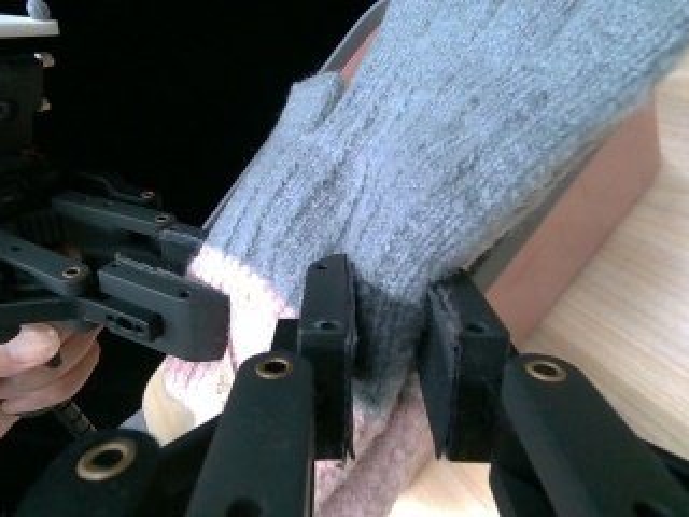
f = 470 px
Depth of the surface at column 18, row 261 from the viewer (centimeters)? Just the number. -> 13.2
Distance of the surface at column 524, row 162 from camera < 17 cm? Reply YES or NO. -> YES.
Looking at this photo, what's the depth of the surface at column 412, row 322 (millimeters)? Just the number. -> 89
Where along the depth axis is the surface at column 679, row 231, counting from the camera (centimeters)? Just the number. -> 22.2
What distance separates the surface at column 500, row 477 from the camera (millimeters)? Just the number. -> 67
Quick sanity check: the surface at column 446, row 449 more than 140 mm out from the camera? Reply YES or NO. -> NO.
